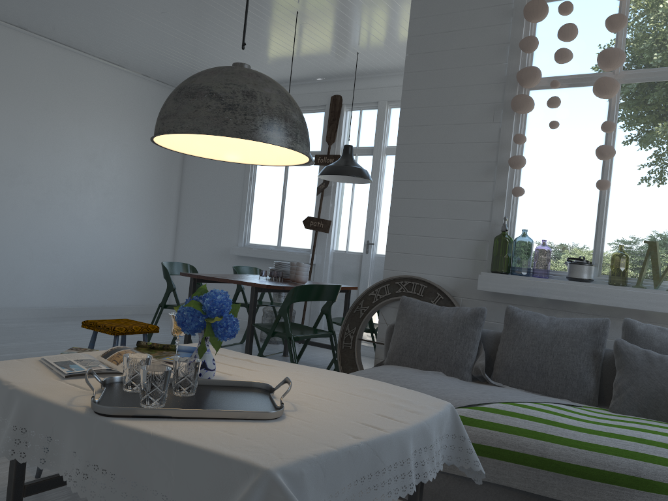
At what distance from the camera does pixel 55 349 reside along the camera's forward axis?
5.84 m

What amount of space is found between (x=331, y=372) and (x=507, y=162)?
244 cm

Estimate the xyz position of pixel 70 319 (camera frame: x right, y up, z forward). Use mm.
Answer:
(-3577, -801, 7859)

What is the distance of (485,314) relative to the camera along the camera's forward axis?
12.4 feet

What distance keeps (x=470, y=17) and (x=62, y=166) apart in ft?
19.3

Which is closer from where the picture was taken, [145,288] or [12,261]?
[12,261]

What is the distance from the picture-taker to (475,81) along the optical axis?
4.43 m

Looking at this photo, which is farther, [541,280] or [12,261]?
[12,261]

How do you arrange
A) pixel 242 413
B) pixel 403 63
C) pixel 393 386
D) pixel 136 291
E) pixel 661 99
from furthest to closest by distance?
pixel 136 291
pixel 403 63
pixel 661 99
pixel 393 386
pixel 242 413

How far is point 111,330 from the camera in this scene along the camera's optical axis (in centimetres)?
417

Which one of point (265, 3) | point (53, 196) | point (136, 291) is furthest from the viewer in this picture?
point (136, 291)

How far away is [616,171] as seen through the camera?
392 cm

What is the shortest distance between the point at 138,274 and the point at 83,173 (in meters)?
1.78

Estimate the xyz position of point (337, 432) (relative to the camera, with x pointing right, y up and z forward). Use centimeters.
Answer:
(1, -51, 173)

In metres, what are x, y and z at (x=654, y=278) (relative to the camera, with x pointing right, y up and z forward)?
(2.01, -0.11, 3.63)

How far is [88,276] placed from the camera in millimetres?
8361

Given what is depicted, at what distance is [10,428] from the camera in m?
1.81

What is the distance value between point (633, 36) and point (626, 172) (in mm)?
920

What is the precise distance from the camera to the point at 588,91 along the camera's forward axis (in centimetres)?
404

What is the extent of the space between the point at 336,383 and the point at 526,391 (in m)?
1.65

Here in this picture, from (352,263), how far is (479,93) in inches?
146

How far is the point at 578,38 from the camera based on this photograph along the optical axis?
161 inches

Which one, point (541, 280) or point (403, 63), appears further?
point (403, 63)
